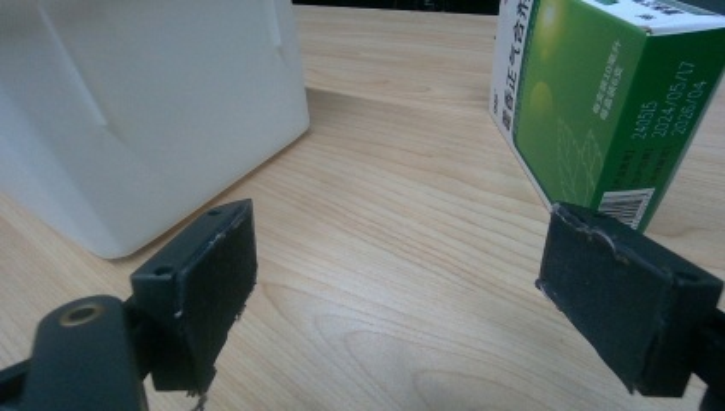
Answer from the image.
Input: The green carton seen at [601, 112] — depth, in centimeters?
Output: 13.4
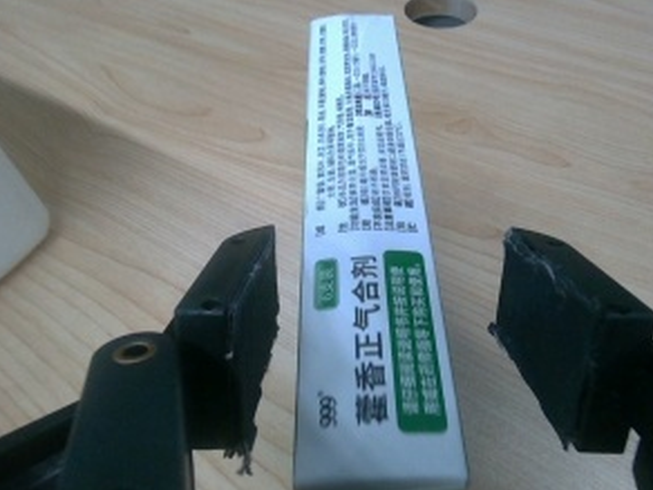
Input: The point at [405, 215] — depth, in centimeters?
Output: 10.5
